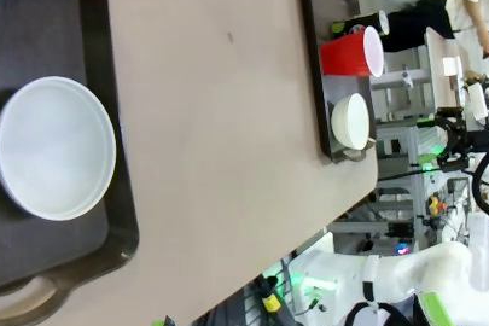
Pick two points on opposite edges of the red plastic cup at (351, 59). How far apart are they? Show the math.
Physical size: about 7.9 cm
Opposite edges: (351, 34), (351, 75)
Size in pixels = 75 - 34 = 41 px
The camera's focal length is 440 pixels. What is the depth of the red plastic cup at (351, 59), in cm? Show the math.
Distance = focal length * physical size / size in pixels = 440 * 7.9 / 41 = 84.8 cm
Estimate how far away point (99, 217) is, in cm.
41.5
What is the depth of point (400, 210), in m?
2.733
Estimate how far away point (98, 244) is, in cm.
41.3
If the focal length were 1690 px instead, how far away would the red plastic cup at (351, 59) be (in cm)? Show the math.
Distance = focal length * physical size / size in pixels = 1690 * 7.9 / 41 = 325.6 cm
